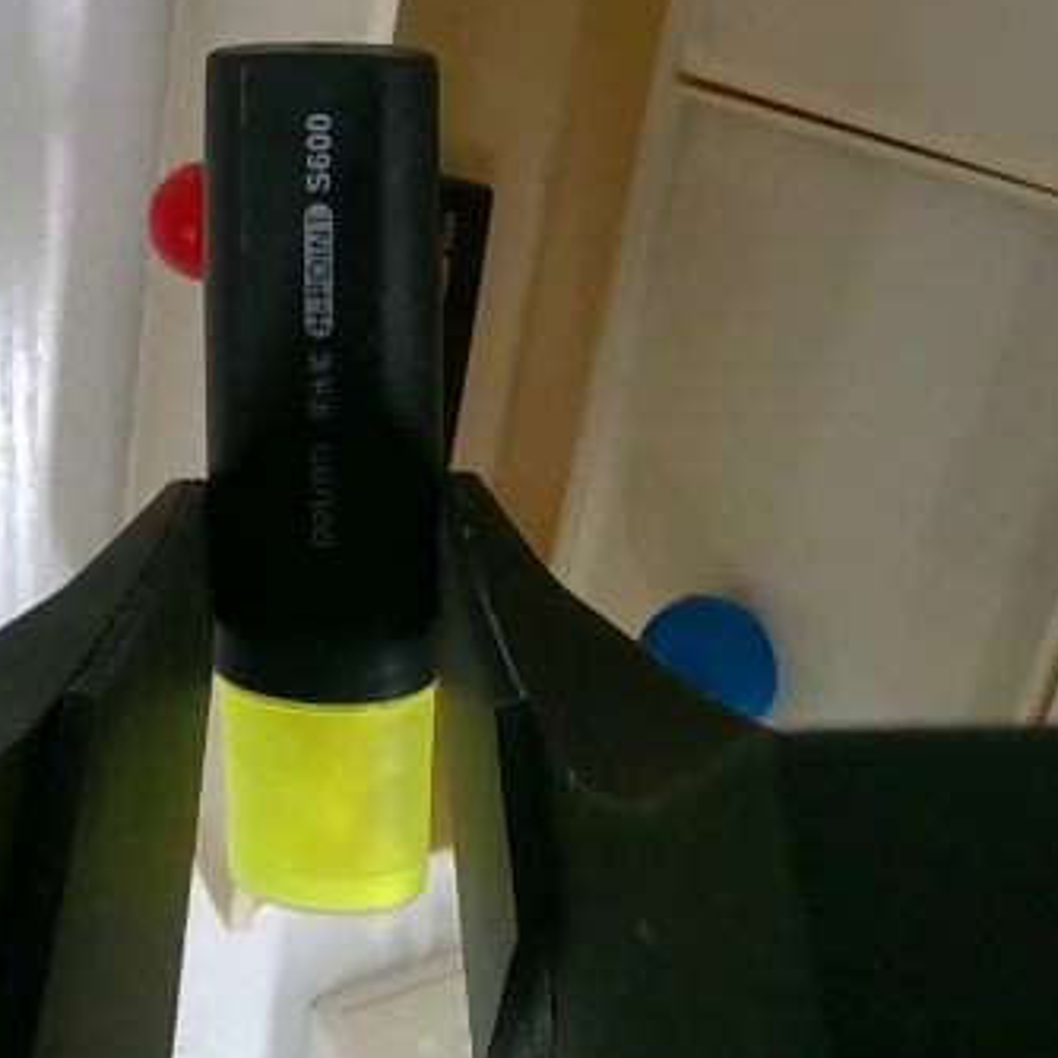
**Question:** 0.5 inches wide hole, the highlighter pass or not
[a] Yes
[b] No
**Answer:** b

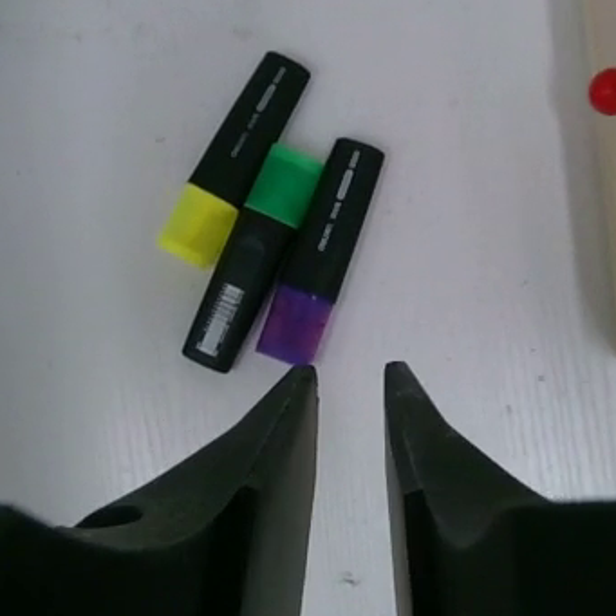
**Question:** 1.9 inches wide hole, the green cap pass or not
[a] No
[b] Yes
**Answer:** b

